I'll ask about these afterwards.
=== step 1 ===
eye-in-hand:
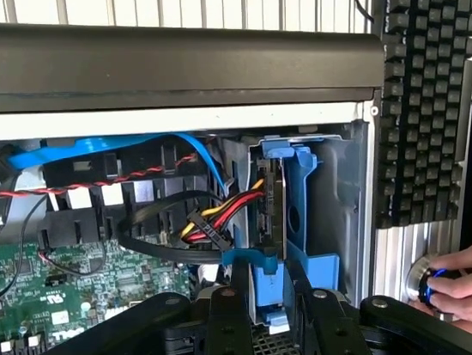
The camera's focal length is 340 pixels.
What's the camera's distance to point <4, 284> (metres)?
0.296m
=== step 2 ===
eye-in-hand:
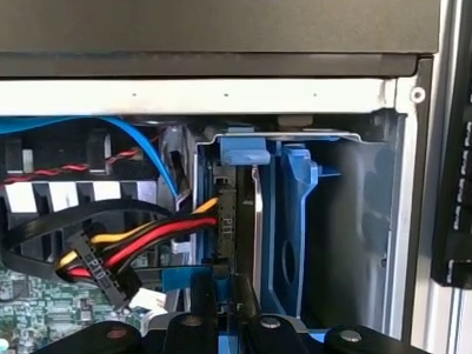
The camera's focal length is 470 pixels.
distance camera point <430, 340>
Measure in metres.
0.377m
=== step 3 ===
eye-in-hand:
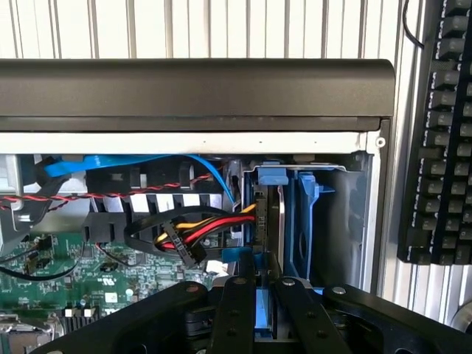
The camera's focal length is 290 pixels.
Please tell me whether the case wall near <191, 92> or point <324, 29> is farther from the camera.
point <324, 29>
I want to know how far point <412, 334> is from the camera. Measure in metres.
0.078m
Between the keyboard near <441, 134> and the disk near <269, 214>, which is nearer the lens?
the disk
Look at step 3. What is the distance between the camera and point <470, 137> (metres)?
0.280m
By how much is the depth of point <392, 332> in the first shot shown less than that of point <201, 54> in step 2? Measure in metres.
0.046m
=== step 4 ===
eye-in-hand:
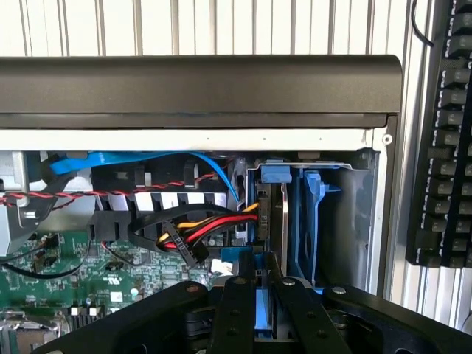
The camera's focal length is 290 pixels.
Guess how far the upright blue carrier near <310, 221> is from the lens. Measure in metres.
0.199m
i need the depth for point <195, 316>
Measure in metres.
0.094m
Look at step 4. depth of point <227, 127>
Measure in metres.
0.147m
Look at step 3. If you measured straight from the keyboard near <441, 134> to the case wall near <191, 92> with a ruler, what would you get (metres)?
0.261m
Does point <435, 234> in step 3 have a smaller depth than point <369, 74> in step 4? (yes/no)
no
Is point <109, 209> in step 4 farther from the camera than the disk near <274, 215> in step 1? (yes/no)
yes
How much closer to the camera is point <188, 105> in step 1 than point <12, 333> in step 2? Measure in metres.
0.141m
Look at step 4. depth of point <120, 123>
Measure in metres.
0.147m
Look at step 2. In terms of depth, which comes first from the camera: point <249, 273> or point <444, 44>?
point <249, 273>
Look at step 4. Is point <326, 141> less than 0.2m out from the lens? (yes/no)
yes
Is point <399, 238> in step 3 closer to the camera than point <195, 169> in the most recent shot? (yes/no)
no
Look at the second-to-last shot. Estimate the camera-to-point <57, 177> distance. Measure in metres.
0.189m
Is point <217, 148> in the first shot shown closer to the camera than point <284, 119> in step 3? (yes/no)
no
